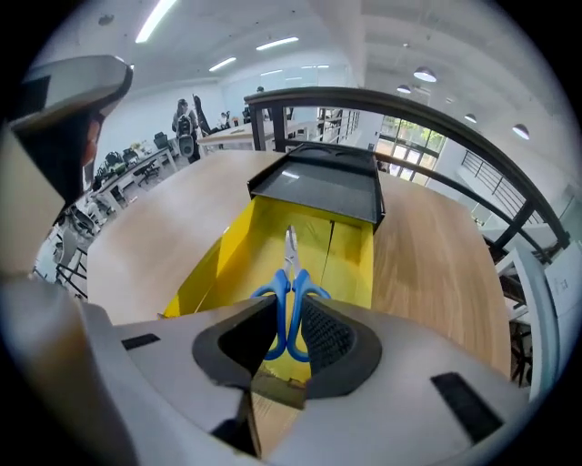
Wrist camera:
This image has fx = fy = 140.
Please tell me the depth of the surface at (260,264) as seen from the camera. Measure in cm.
19.2 centimeters
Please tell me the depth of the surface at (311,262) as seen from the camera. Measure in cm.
19.3 centimeters
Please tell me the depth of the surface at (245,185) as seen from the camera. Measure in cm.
35.1 centimeters
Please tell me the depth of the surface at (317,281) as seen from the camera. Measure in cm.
17.5 centimeters
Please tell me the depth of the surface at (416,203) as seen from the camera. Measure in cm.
28.9 centimeters
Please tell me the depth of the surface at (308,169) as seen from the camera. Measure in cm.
25.9 centimeters
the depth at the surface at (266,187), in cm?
22.0 centimeters
